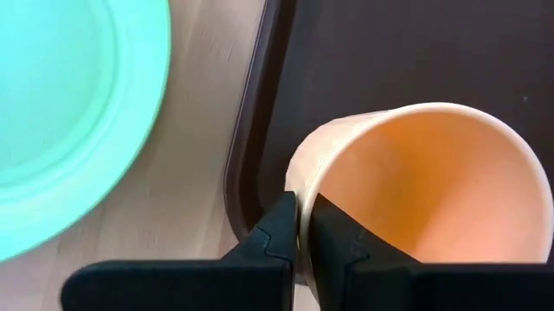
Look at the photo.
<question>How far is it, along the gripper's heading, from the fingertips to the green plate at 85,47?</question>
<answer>~91 mm</answer>
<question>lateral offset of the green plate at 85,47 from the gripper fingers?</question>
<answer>left 132 mm</answer>
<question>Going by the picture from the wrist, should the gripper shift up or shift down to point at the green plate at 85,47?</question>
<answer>up</answer>
